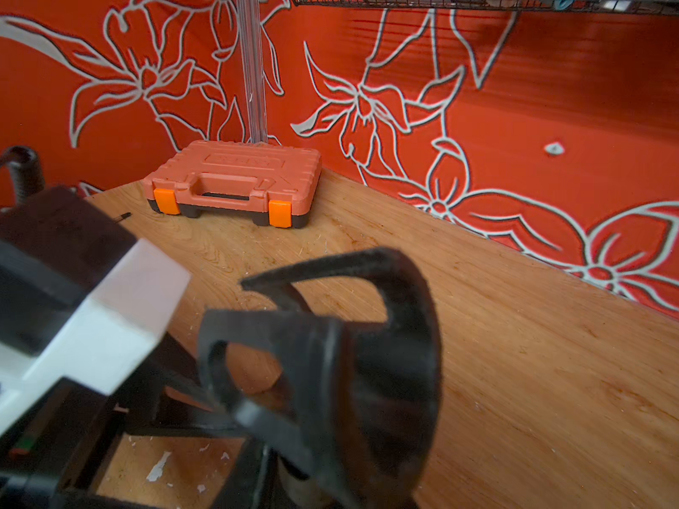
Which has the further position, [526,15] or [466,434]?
[526,15]

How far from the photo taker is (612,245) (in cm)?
41.4

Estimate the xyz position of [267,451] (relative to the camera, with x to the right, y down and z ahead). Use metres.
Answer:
(-0.018, 0.045, 0.069)

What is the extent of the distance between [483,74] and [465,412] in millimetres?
407

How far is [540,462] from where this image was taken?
0.247 meters

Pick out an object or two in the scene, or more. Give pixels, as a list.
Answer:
- black U-shaped mic clip (334, 348)

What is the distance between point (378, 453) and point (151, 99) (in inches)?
27.77

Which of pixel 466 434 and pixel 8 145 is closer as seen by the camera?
pixel 466 434

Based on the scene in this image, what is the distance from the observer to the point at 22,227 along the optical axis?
2.41 inches

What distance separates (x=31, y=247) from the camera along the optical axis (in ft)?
0.200

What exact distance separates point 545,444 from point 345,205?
0.389 m

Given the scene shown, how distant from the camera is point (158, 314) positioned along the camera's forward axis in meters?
0.079

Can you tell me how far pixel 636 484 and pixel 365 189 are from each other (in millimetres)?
472

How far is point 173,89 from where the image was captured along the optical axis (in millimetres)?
567

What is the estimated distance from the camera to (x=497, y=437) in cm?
25.6

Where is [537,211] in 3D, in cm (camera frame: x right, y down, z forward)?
(29.0, -6.0, 45.0)

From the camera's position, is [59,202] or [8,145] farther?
[8,145]

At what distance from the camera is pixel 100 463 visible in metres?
0.126
